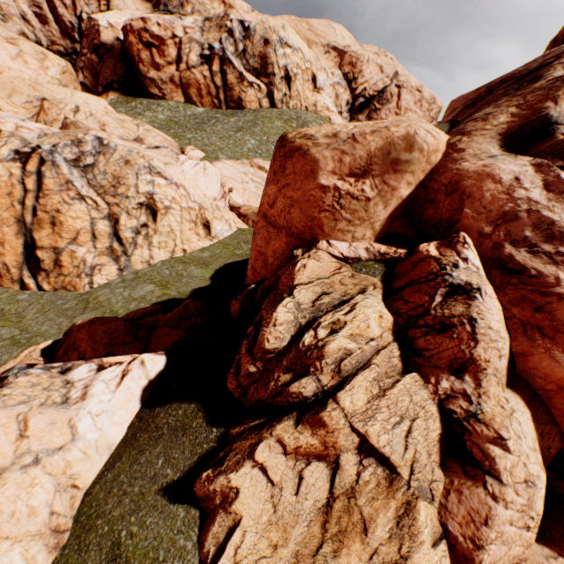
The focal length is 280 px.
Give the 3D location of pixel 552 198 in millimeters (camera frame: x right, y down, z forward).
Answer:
(5107, -1575, 5332)

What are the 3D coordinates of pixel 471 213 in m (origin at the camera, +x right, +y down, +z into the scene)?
(3.87, -1.40, 5.77)

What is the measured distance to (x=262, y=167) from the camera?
32.6m

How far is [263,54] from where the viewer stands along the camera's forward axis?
49.2m

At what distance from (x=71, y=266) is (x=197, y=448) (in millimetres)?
15353

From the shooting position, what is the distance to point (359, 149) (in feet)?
19.7

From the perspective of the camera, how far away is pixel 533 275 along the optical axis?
5113 millimetres

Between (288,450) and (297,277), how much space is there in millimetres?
3052

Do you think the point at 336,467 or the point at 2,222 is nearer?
the point at 336,467

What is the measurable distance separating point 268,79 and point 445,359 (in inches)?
2327

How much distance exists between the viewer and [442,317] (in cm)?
502

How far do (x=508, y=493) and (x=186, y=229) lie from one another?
65.4 ft

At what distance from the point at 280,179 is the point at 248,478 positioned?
616 centimetres

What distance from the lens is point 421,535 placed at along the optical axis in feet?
13.3

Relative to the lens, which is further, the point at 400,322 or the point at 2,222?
the point at 2,222

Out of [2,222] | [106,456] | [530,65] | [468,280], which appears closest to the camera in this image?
[468,280]

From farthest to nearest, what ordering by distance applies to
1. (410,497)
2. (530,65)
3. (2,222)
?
1. (2,222)
2. (530,65)
3. (410,497)

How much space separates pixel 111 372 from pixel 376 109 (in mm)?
79550

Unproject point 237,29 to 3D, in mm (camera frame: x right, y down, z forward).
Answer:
(-7536, -42751, 47750)

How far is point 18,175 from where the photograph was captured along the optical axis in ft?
50.8

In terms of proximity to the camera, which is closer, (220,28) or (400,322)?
(400,322)

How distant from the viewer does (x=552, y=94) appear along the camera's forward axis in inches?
234

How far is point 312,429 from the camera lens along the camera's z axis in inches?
176
